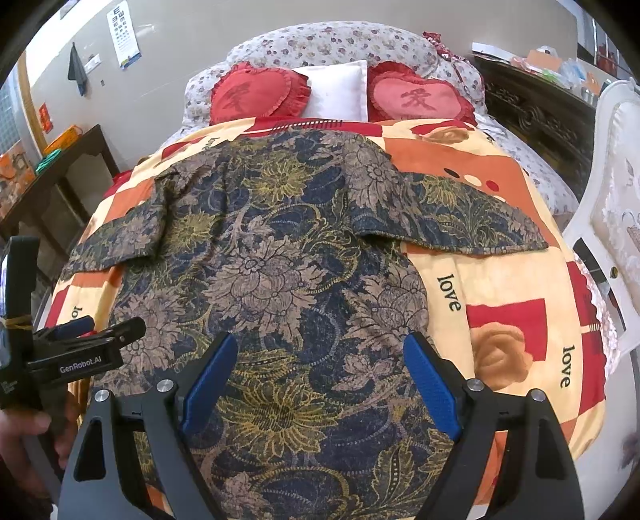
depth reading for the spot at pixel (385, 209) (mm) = 281
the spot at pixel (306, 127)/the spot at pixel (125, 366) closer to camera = spot at pixel (125, 366)
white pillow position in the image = (340, 96)
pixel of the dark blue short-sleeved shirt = (272, 280)
